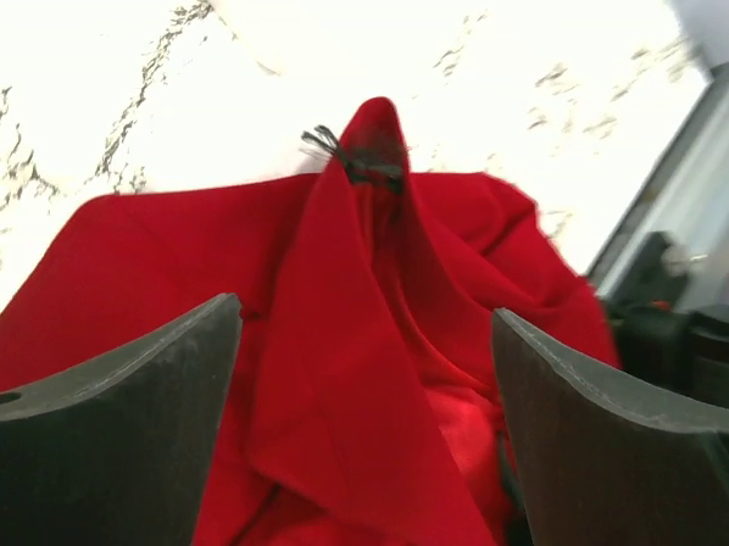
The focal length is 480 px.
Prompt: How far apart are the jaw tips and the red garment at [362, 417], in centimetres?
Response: 8.0 cm in a straight line.

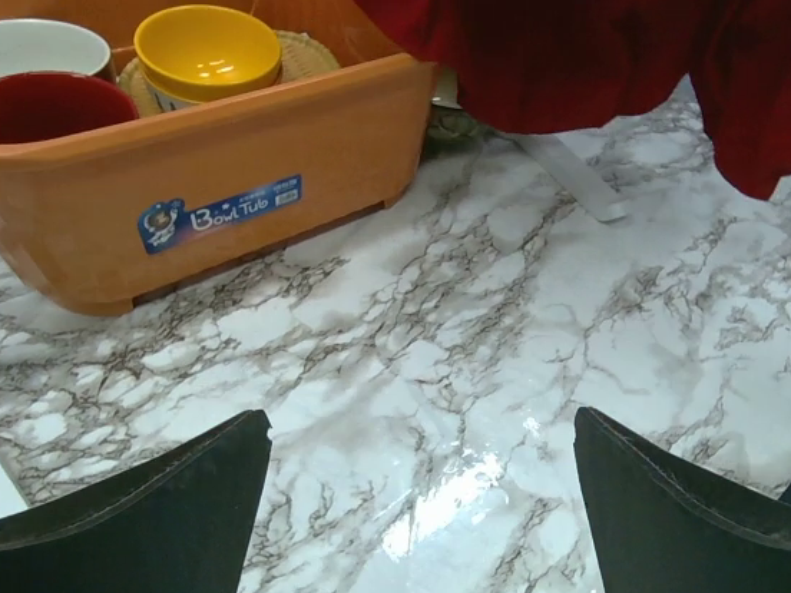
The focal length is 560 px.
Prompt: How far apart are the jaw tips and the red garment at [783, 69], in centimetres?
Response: 40.2 cm in a straight line.

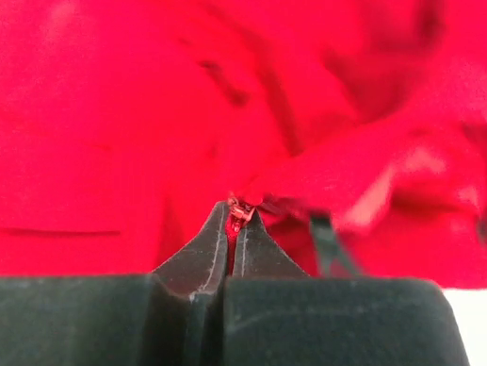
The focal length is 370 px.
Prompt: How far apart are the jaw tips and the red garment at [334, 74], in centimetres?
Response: 14.7 cm in a straight line.

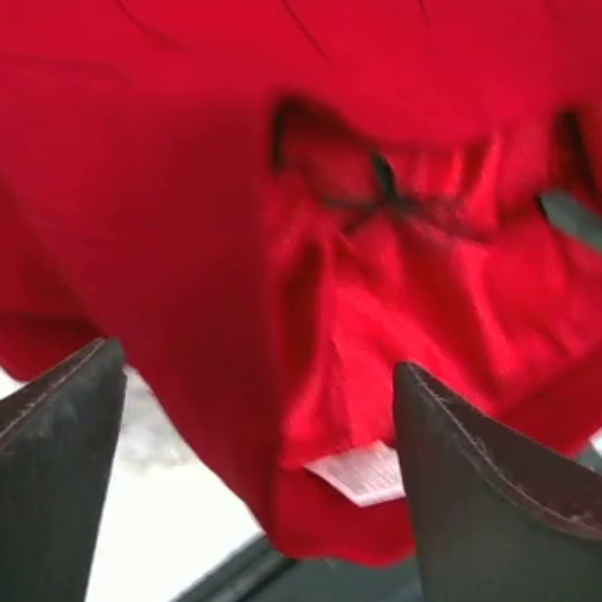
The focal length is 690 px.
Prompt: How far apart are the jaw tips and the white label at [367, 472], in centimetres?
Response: 7.6 cm in a straight line.

